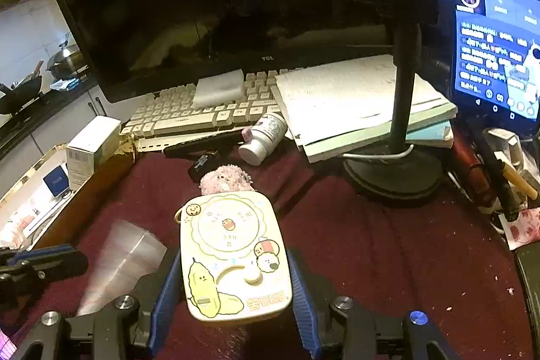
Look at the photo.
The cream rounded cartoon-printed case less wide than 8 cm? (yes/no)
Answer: Yes
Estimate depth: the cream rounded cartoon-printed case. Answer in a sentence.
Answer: The z-distance from the camera to the cream rounded cartoon-printed case is 10.7 cm.
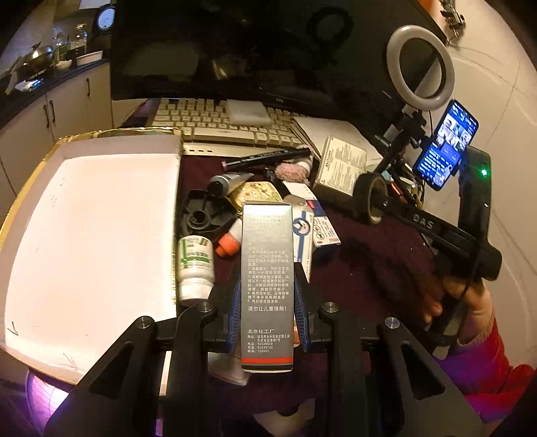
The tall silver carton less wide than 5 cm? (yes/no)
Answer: Yes
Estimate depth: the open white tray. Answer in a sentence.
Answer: The z-distance from the camera to the open white tray is 16.2 cm.
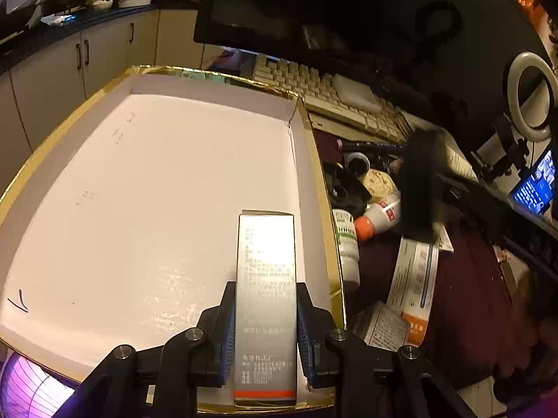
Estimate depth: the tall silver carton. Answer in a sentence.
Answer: The z-distance from the camera to the tall silver carton is 10.3 cm.
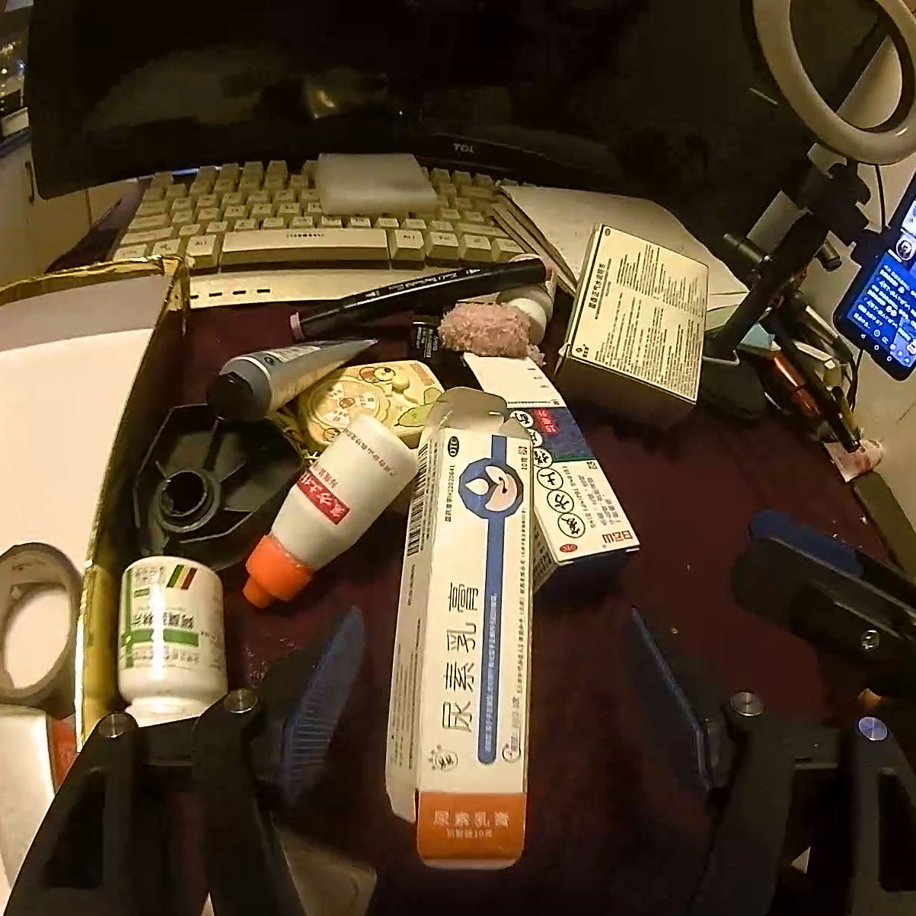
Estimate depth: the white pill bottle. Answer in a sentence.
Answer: The z-distance from the camera to the white pill bottle is 9.7 cm.
